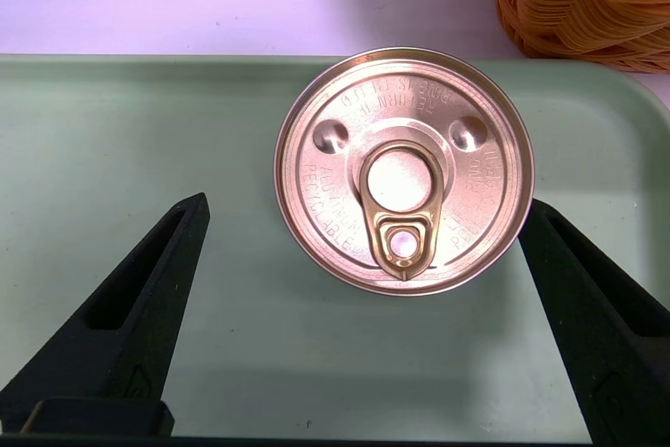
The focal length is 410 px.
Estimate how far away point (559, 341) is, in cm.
10.0
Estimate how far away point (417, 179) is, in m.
0.10
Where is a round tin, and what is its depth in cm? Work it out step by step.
Position in the image: (403, 171)
Opposite edges: (274, 171), (533, 171)
Size in pixels = 533 - 274 = 259 px
True size ≈ 6.8 cm
Depth = focal length · true size / size in pixels = 410 · 6.8 / 259 = 10.8 cm
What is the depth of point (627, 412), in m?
0.07
